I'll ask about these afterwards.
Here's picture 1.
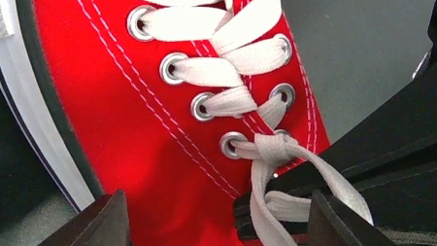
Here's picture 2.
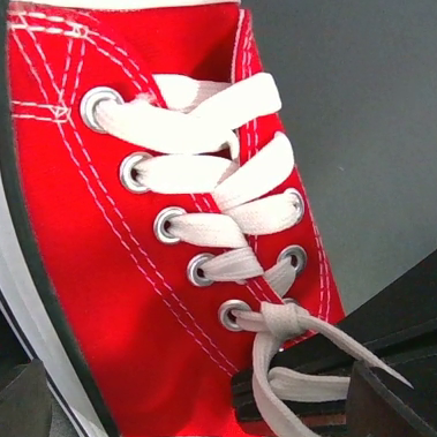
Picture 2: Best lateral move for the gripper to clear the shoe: right.
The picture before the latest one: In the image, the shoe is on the left.
